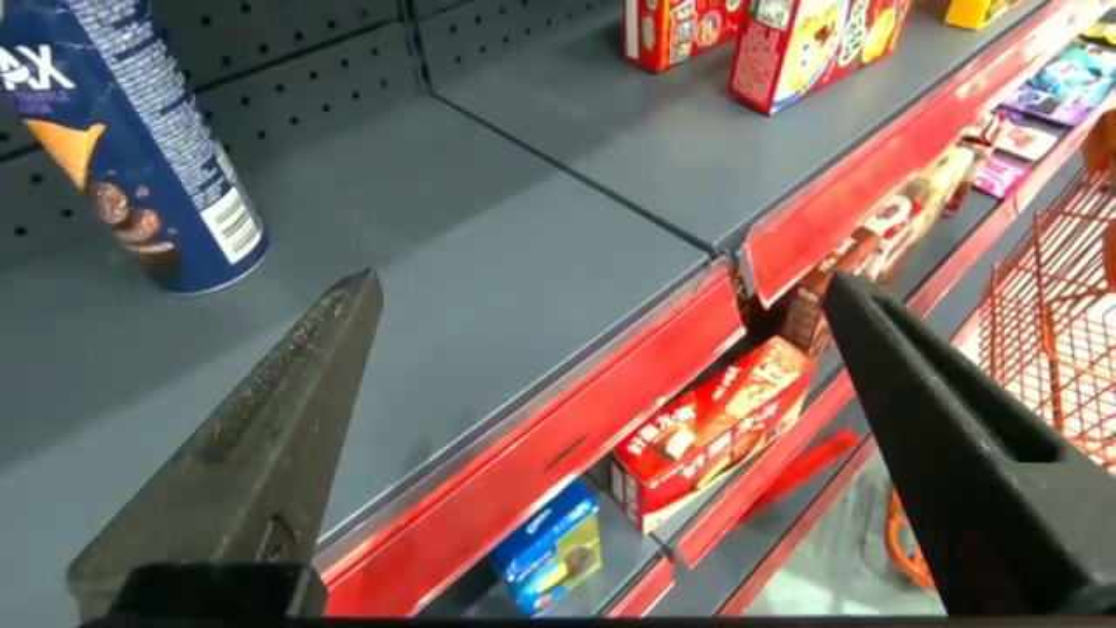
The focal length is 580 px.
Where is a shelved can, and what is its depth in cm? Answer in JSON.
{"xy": [149, 157], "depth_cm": 25.6}
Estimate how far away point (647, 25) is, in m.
0.426
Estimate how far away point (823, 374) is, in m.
0.740
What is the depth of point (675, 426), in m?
0.587
